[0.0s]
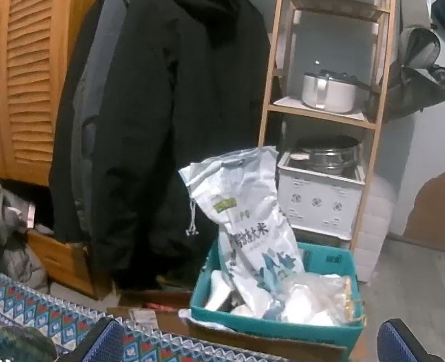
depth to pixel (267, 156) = 69.9 centimetres
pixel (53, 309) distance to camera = 51.3 centimetres
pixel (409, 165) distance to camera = 139.6 centimetres
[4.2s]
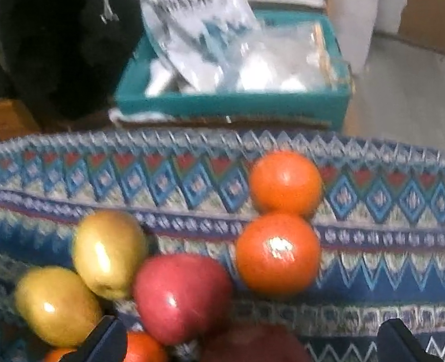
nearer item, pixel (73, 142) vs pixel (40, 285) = pixel (40, 285)
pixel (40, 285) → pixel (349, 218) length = 27.9 centimetres
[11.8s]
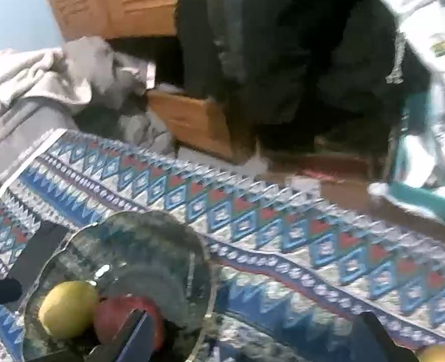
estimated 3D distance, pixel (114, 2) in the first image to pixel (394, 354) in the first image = 83.6 centimetres
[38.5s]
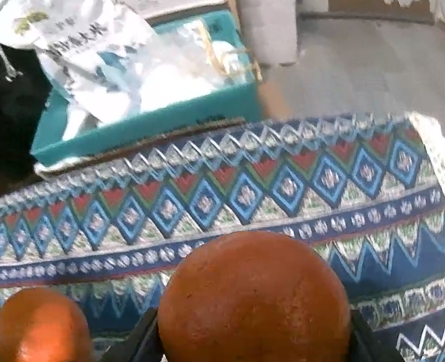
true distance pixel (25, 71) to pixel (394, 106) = 95.9 centimetres
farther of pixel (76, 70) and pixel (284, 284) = pixel (76, 70)
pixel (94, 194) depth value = 29.6 centimetres
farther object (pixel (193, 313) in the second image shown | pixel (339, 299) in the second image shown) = pixel (339, 299) in the second image shown
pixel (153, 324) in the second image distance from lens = 19.1 centimetres
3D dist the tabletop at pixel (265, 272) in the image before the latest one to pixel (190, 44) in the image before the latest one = 51.9 centimetres
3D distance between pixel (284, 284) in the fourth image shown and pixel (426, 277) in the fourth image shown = 17.0 centimetres
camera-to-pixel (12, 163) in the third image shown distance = 56.9 centimetres
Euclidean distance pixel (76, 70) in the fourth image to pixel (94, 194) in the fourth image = 27.3 centimetres
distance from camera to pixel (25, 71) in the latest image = 46.5 centimetres
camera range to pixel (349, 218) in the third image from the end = 28.3 centimetres
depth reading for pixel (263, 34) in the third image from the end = 43.6 centimetres
